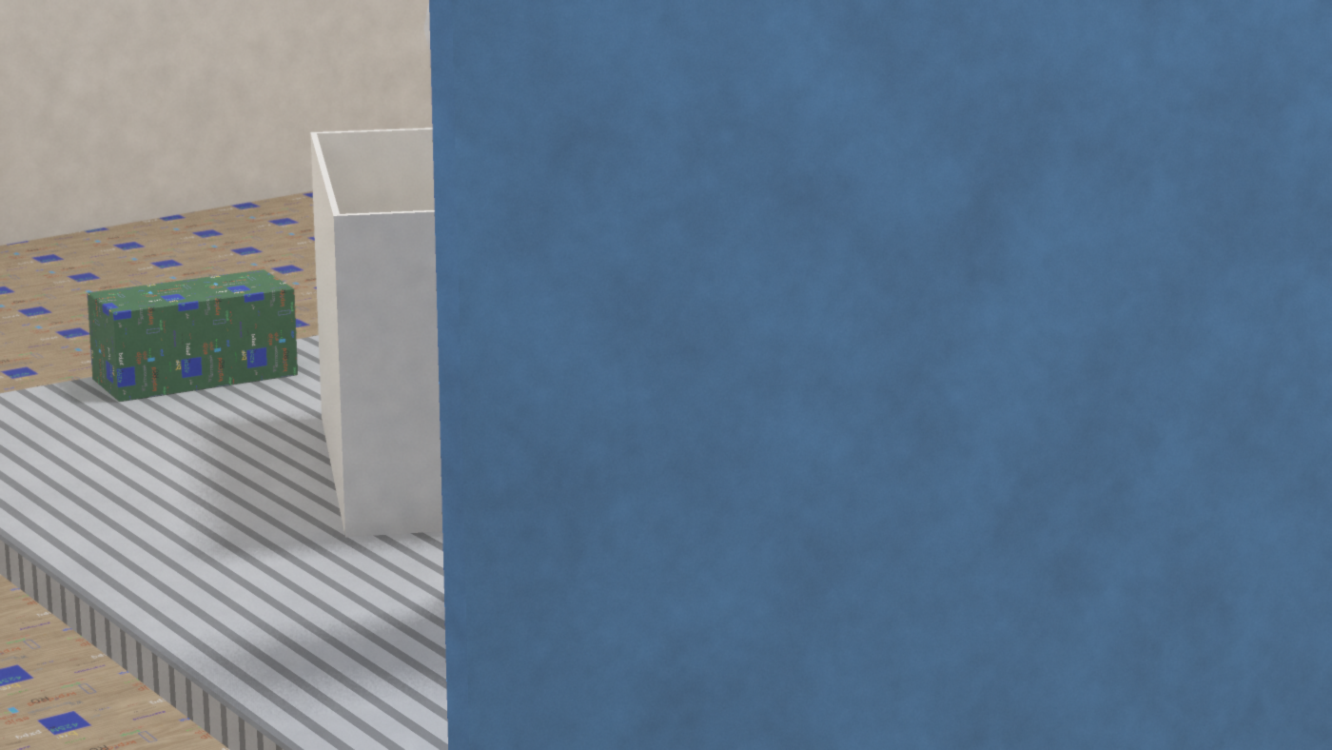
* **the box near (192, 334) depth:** 212 centimeters
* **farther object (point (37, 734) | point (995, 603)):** point (37, 734)
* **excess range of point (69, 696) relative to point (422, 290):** 159 centimeters
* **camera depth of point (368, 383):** 179 centimeters
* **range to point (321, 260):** 195 centimeters
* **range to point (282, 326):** 215 centimeters
